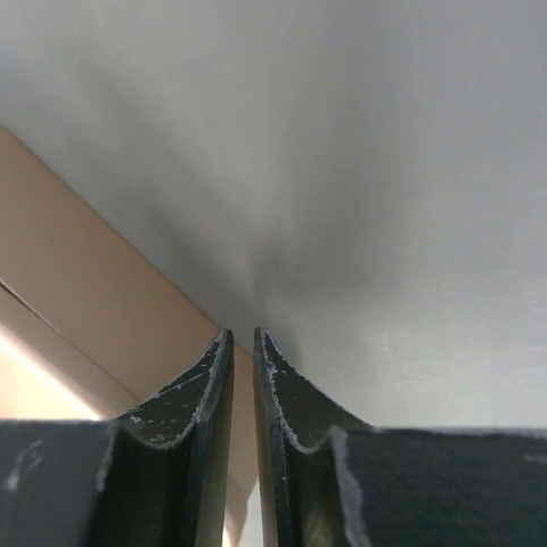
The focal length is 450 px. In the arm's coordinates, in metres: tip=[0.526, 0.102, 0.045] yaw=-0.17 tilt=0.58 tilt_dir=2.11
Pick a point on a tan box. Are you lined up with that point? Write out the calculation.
Tan box: pixel (22, 255)
Where the gripper would land: (266, 308)
Gap right in the image ≈ -0.069 m
Gap up in the image ≈ 0.026 m
Image right, in the arm's axes = (cos(yaw), sin(yaw)) = (cos(-0.17), sin(-0.17)) = (0.986, -0.169)
Image up, in the arm's axes = (-sin(yaw), cos(yaw)) = (0.169, 0.986)
Move = gap right × image right + gap up × image up = -0.069 × (0.986, -0.169) + 0.026 × (0.169, 0.986) = (-0.064, 0.037) m
Goal = tip + move = (0.526, 0.102) + (-0.064, 0.037) = (0.462, 0.139) m
Length of the move = √((-0.064)² + 0.037²) = 0.074 m
Lined up (within 0.02 m)? 0.074 ≥ 0.02, so no
